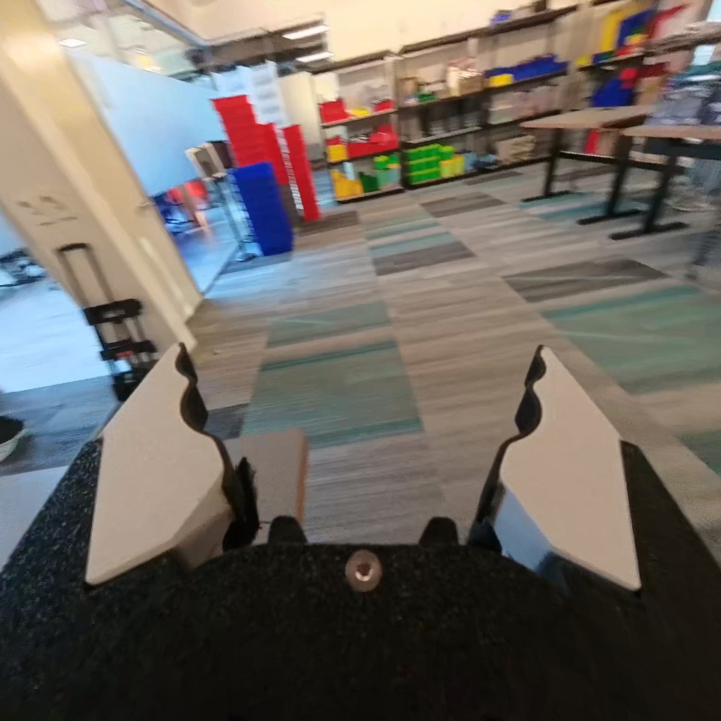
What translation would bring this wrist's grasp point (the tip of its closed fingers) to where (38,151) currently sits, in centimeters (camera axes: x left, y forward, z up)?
(145.7, 121.4, 93.1)

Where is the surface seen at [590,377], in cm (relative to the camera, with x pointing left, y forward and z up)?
(-111.2, 146.1, -8.1)

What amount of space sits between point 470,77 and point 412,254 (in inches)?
143.41

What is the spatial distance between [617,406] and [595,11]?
21.753ft

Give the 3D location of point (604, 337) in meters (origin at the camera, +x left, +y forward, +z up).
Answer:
(-1.328, 1.646, 0.124)

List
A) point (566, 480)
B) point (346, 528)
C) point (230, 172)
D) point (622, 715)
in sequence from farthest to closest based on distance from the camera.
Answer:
point (230, 172)
point (346, 528)
point (566, 480)
point (622, 715)

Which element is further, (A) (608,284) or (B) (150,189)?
(B) (150,189)

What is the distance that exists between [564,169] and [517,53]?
6.954 feet

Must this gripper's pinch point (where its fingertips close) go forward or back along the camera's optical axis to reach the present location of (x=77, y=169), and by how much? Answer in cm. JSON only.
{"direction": "forward", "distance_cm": 132.5}

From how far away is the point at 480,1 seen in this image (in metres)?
4.518

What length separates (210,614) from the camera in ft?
0.147

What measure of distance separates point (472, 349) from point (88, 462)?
1.838 metres

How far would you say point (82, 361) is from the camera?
8.032ft

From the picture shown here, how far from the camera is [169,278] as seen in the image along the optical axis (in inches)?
101.55

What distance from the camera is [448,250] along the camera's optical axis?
295.8 cm

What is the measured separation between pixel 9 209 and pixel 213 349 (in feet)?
3.911

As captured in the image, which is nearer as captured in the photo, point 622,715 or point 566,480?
point 622,715

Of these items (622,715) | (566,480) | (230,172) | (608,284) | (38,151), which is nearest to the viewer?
(622,715)

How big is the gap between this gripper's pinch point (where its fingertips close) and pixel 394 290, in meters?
2.439

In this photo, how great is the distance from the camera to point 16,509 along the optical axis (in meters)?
0.584

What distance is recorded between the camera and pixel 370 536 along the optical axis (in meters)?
1.075

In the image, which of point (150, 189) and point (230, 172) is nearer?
point (150, 189)

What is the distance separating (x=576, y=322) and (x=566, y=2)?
20.108 feet

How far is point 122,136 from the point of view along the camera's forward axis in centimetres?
242.8

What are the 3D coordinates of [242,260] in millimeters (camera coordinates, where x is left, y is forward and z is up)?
(1509, 3865, 1283)

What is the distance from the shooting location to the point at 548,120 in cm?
307.2

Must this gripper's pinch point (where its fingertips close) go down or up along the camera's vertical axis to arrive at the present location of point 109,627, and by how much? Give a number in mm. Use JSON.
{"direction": "down", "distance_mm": 56}
